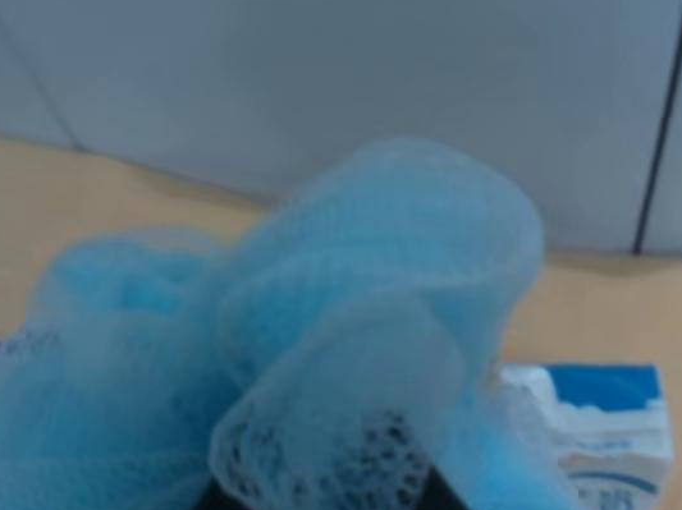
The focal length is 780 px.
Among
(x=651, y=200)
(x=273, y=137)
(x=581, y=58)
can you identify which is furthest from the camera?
(x=273, y=137)

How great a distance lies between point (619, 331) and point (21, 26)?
0.41 metres

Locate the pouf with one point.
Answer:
(329, 336)

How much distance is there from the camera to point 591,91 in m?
0.38

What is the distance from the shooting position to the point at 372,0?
0.39 m

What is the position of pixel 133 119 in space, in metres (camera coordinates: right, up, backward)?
(-0.142, 0.093, -0.547)

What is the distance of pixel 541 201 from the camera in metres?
0.47

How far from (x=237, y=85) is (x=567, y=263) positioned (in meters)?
0.23

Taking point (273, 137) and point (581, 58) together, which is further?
point (273, 137)

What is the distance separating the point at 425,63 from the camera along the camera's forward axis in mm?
407

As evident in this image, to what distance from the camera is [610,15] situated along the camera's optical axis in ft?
1.12

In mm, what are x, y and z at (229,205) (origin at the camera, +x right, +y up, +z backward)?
(-79, 35, -561)

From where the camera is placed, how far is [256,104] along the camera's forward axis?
0.49 metres

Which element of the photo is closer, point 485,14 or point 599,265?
point 485,14

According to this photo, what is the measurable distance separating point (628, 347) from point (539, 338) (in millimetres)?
47

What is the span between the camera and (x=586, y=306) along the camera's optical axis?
44.0cm

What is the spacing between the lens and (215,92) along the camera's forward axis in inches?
19.33
